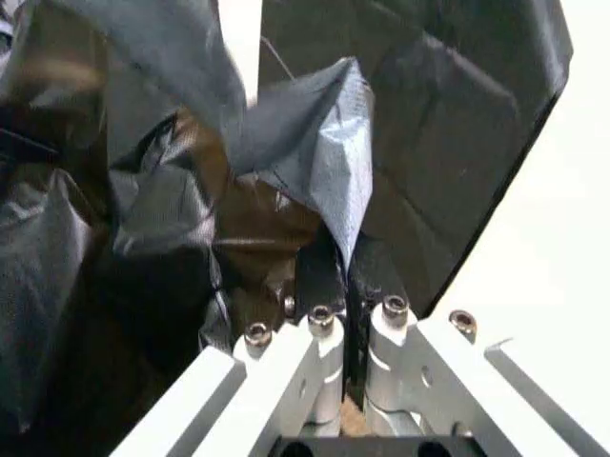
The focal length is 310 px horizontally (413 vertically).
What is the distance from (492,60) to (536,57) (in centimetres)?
3.0

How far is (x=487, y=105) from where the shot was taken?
26.1 cm

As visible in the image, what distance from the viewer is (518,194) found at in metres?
0.293

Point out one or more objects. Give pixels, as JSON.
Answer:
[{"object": "garbage bag", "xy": [329, 162]}]

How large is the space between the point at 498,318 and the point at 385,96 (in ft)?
0.720

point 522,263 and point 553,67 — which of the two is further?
point 522,263

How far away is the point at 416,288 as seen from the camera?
13.97 inches

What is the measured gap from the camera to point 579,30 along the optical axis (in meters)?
0.236

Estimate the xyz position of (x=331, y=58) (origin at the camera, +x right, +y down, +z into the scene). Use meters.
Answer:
(0.033, -0.146, 0.350)

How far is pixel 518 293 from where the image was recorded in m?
0.314

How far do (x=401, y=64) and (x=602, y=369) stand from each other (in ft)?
0.938

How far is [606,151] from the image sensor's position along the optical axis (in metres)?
0.244

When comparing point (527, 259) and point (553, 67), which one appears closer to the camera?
point (553, 67)

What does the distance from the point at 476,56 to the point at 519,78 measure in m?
0.037

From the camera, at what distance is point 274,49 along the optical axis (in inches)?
14.95

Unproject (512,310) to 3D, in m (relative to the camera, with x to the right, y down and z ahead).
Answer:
(0.223, 0.065, 0.324)

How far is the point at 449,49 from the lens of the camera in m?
0.271
